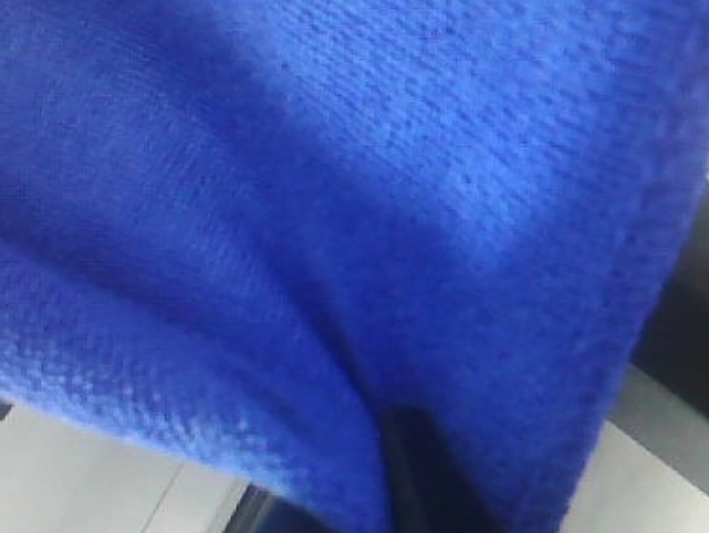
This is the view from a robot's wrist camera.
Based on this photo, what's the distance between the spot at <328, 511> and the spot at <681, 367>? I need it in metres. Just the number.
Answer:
0.163
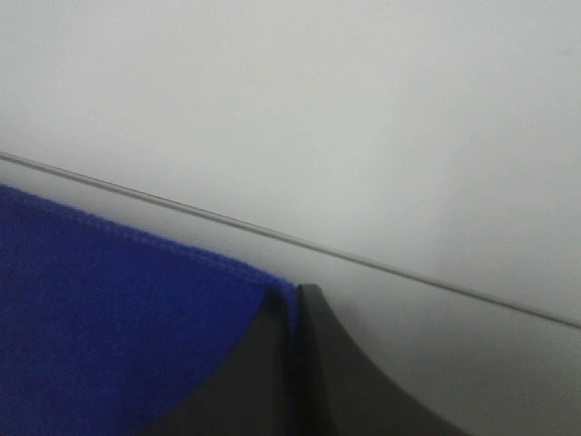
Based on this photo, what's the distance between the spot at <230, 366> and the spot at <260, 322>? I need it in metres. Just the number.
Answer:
0.017
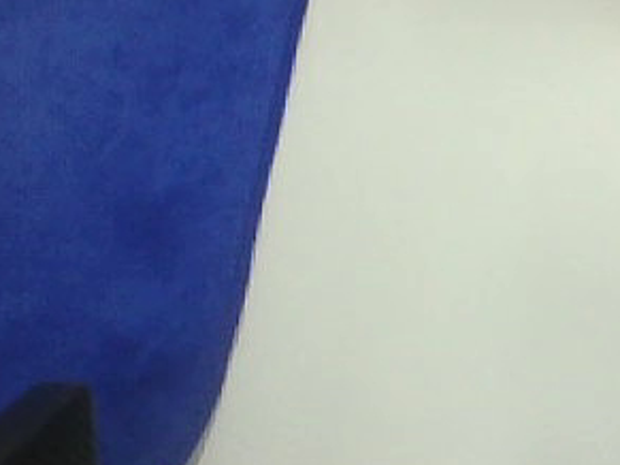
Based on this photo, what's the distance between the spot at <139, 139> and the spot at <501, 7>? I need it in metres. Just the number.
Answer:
0.150
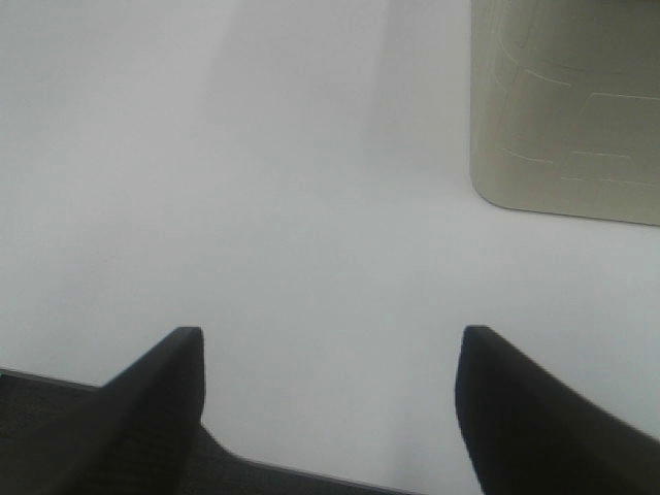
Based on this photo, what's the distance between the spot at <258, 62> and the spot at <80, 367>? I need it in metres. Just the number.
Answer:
0.304
